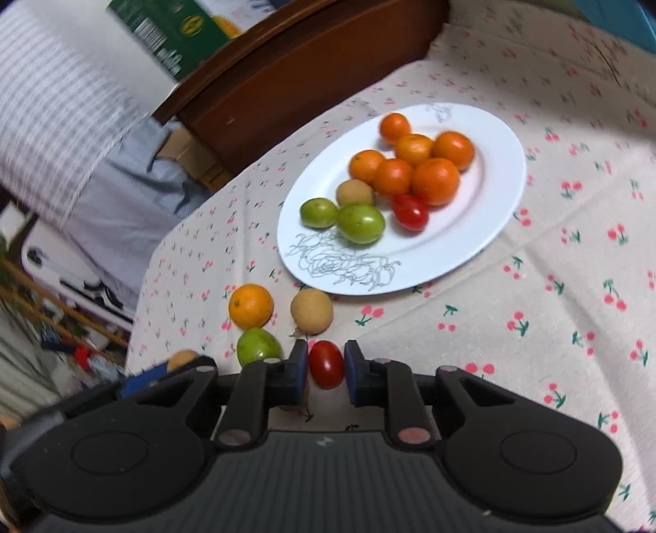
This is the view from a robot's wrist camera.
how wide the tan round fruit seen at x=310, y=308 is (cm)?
Approx. 2.5cm

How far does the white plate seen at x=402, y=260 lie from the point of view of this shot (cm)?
Approx. 17.5cm

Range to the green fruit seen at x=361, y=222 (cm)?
Approx. 19.1cm

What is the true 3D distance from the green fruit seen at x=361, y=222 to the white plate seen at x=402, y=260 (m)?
Approx. 0.036m

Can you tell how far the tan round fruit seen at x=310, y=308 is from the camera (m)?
Approx. 0.182m

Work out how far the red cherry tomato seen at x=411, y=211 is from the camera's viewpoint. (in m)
Approx. 0.178m

